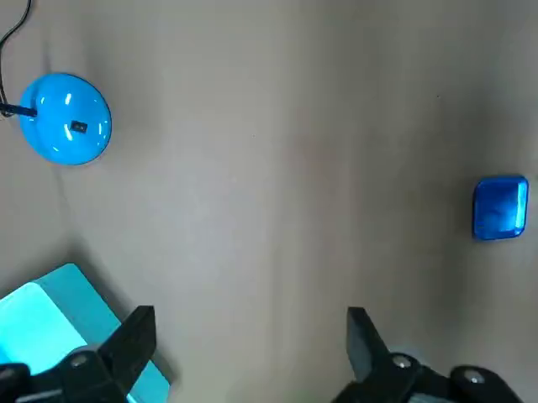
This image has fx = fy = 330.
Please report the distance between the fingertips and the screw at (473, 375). Roughly 9.3 cm.
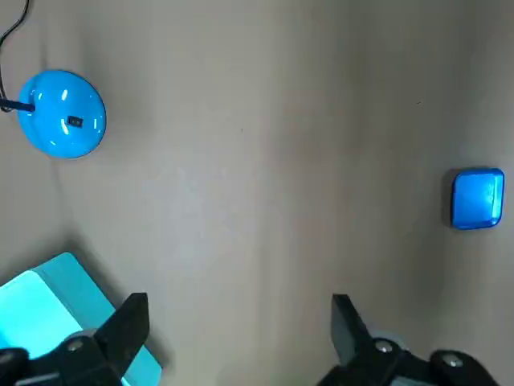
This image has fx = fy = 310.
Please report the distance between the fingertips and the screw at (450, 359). Roughly 9.3 cm.
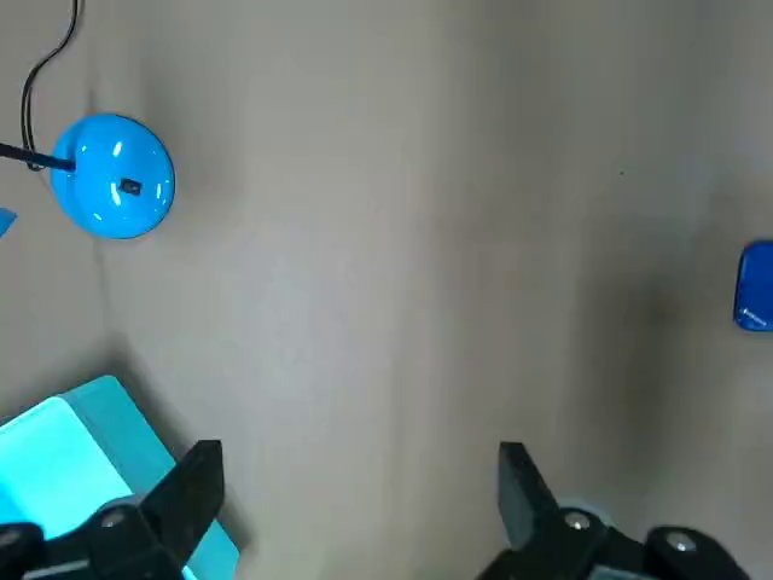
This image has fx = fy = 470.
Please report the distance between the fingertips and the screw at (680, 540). Roughly 9.3 cm.
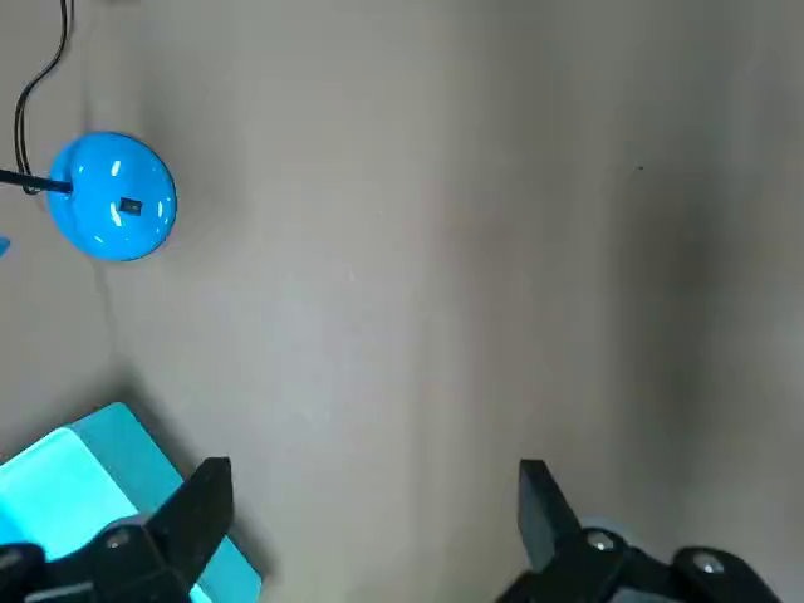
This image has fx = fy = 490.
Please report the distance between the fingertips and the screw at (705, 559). Roughly 9.2 cm.
